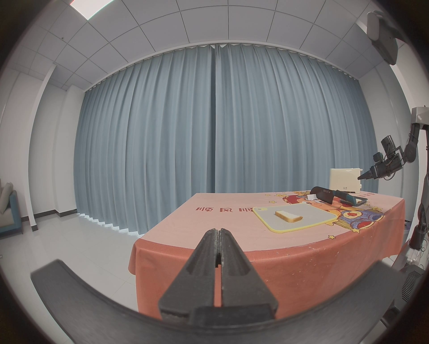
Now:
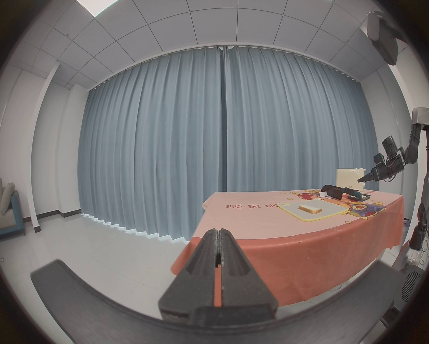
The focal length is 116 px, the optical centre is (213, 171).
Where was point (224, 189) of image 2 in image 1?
[213, 190]
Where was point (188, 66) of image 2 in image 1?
[179, 66]
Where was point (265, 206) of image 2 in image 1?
[239, 210]
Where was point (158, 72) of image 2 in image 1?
[150, 73]
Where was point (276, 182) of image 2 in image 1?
[267, 182]
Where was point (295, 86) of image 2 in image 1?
[288, 83]
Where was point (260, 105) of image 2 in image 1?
[251, 103]
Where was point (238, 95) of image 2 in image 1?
[228, 94]
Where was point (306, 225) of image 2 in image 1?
[274, 238]
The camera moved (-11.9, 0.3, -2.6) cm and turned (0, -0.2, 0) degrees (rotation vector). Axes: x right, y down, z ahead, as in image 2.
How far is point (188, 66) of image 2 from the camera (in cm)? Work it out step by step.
In image 1: (179, 66)
Lens distortion: too large to triangulate
Depth by eye ~ 131.9 cm
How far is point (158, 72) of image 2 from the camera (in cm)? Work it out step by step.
In image 1: (150, 73)
Lens distortion: too large to triangulate
Depth by eye ~ 139.9 cm
